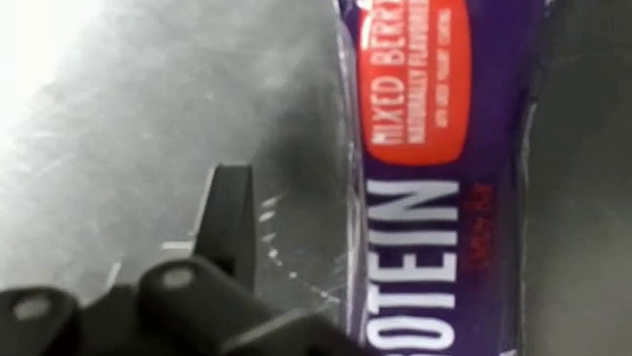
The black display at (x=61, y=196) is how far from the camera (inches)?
No black display in this image
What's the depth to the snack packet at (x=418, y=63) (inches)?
5.6in
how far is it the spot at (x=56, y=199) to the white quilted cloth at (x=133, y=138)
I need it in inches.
Not found
